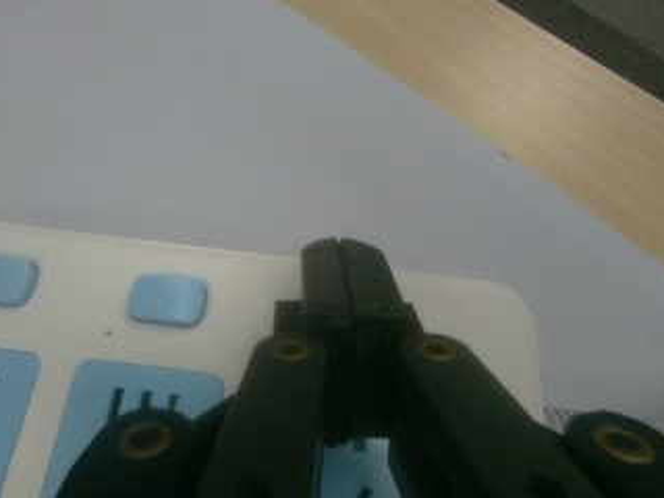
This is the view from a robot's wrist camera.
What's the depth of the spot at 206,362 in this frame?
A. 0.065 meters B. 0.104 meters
B
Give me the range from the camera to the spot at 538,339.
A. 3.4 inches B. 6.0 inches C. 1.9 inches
B
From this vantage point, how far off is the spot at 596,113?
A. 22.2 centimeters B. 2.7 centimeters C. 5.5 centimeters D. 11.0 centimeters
A
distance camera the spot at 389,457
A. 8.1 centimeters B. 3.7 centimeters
A
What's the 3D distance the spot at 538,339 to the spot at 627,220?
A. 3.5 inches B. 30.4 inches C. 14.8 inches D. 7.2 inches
A
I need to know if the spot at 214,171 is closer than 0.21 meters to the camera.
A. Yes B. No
A
